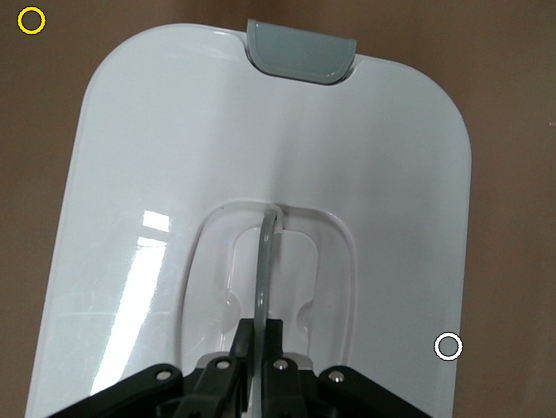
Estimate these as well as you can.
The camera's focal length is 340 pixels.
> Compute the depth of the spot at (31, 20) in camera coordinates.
approximately 12.1 inches
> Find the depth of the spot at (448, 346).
approximately 7.4 inches
